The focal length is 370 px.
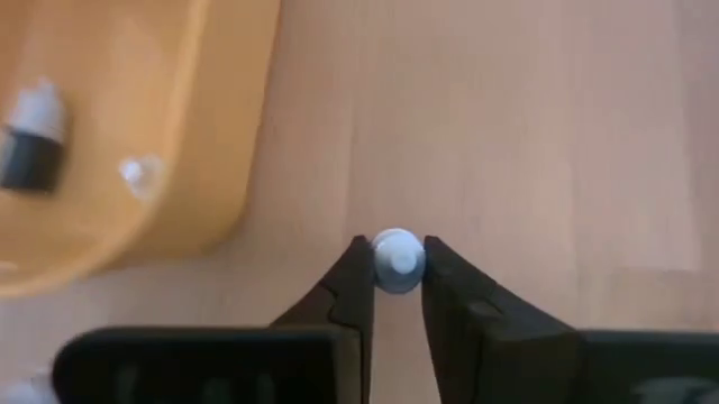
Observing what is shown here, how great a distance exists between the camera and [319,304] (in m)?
0.067

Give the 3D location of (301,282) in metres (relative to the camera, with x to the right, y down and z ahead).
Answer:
(-0.023, 0.033, 0.147)

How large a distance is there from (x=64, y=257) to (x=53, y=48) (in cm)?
10.2

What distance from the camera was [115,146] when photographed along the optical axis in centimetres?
16.1

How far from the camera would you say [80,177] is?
0.517ft

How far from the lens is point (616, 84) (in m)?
0.160

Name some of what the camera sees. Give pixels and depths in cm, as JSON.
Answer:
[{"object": "tray", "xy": [167, 146], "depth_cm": 8.0}, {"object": "small white-capped bottle", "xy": [396, 257], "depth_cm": 9.3}]

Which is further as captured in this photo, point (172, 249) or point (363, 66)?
point (363, 66)

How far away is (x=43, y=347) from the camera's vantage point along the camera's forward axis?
0.476 ft

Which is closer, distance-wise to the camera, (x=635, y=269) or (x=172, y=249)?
(x=172, y=249)

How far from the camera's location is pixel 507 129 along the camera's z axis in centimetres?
15.8

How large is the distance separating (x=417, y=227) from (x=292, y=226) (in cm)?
5.2

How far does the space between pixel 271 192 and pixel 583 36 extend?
0.159 m

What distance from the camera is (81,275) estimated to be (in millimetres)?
68

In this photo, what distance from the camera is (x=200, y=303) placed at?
0.147m

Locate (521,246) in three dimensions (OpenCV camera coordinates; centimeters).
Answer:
(6.6, 1.8, 14.7)

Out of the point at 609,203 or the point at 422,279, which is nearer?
the point at 422,279

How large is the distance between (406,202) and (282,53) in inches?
3.59
